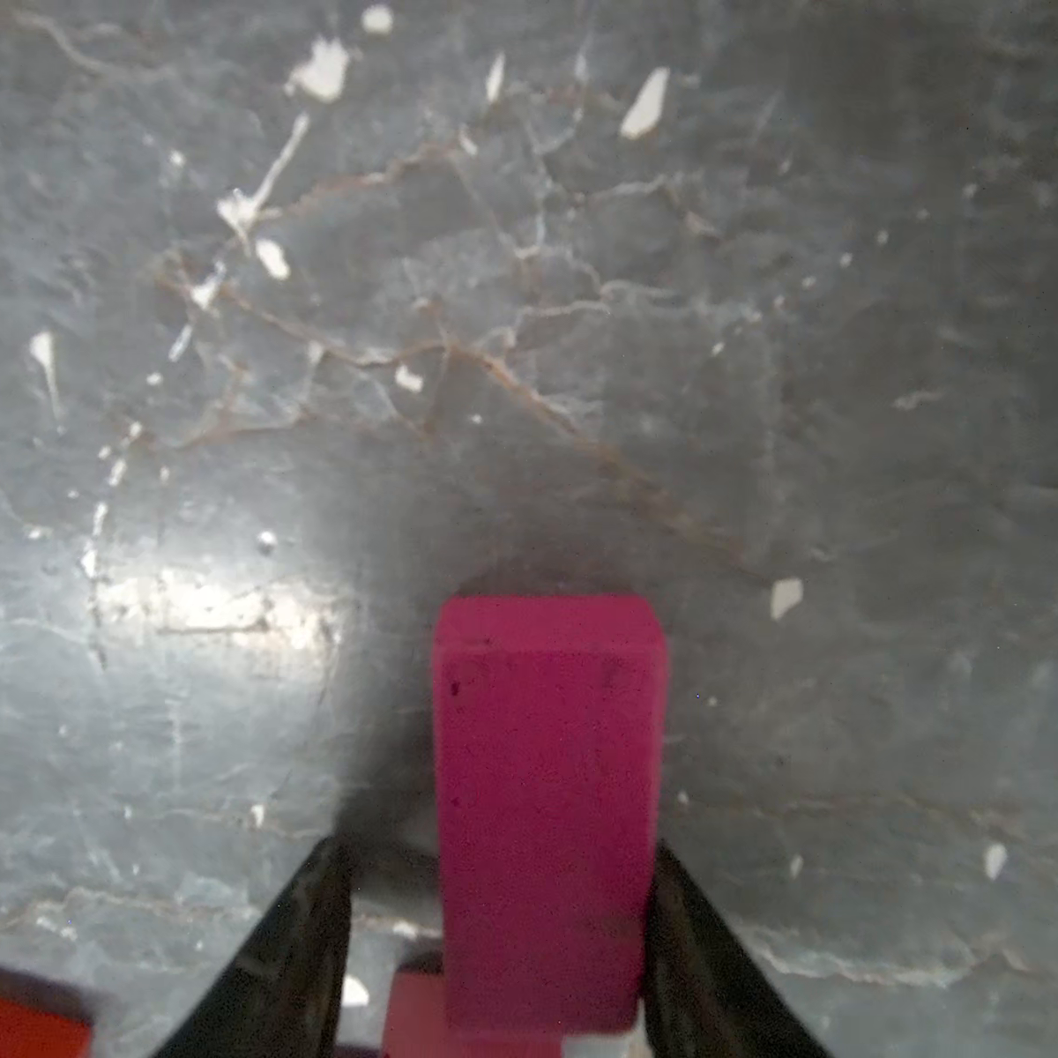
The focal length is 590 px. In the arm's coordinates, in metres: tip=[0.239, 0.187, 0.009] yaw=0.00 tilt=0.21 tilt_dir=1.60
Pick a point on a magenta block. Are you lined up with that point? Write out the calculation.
Magenta block: at (545, 780)
Going straight down, the gripper lands at: (504, 868)
Error right in the image ≈ 0.005 m
Error up in the image ≈ 0.026 m
Image right, in the arm's axes = (cos(yaw), sin(yaw)) = (cos(0.00), sin(0.00)) = (1.000, 0.000)
Image up, in the arm's axes = (-sin(yaw), cos(yaw)) = (0.000, 1.000)
Move = error right * image right + error up * image up = 0.005 * (1.000, 0.000) + 0.026 * (0.000, 1.000) = (0.005, 0.026) m
Goal = tip + move = (0.239, 0.187) + (0.005, 0.026) = (0.244, 0.213) m
Length of the move = sqrt(0.005^2 + 0.026^2) = 0.026 m
Lined up (within 0.02 m)? 0.026 >= 0.02, so no
